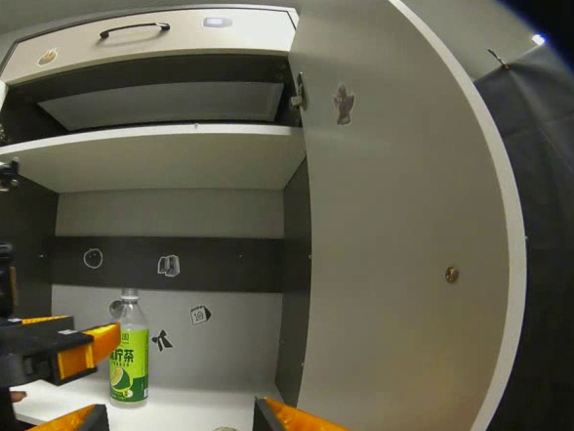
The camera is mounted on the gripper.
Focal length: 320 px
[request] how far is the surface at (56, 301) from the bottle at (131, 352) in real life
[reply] Close to 29.8 cm.
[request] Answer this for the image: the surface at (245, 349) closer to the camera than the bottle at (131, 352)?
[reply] no
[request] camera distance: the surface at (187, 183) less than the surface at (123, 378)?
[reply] no
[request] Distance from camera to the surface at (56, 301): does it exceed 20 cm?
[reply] yes
